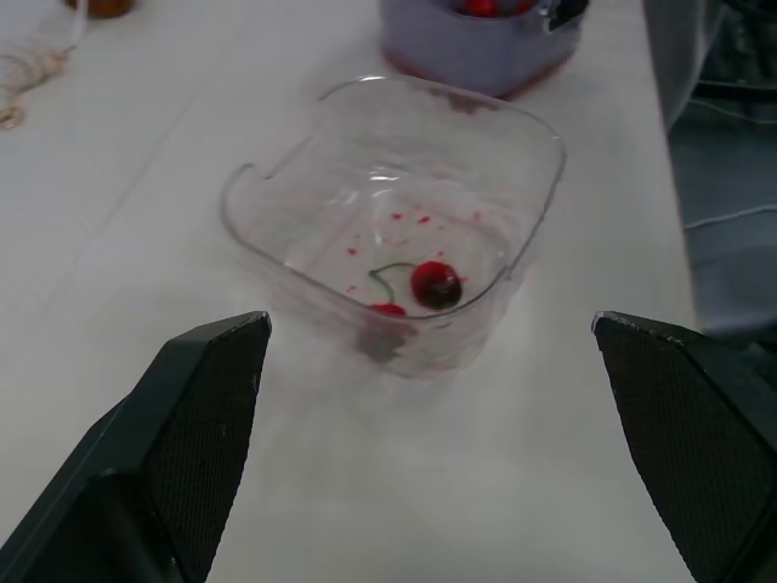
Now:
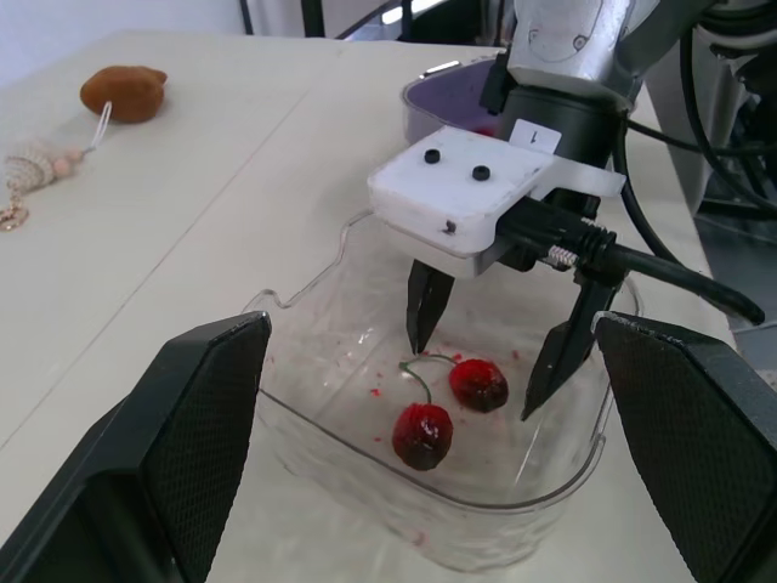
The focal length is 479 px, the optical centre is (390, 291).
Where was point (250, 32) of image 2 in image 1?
out of view
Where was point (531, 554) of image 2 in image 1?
[477, 361]
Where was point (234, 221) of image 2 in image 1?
[220, 109]
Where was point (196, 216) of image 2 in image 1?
[184, 107]
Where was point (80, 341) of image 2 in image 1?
[94, 221]
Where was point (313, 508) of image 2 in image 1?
[302, 335]
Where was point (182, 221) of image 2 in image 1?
[171, 112]
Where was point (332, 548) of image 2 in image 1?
[318, 362]
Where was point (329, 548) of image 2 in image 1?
[316, 362]
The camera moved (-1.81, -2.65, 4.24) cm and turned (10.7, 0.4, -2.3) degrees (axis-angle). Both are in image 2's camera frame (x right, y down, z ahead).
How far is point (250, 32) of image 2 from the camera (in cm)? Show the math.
In image 1: out of view, so can't triangulate
Estimated depth ≈ 116.4 cm
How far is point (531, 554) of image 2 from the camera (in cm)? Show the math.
In image 1: (477, 361)
Lens distortion: small
Corrected for the turn = (477, 361) rotated by (-10.7, -0.4, 2.3) degrees = (473, 460)
Parallax in y = 460 - 554 = -94 px
Pixels from centre = 460 - 291 = 169 px
Depth = (focal length * move down - pixels from centre * move ahead) / parallax = (479 * (-2.65) - 169 * 4.24) / (-94) = (-1269.35 - 716.56) / (-94) = -1985.91 / (-94) = 21.1 cm
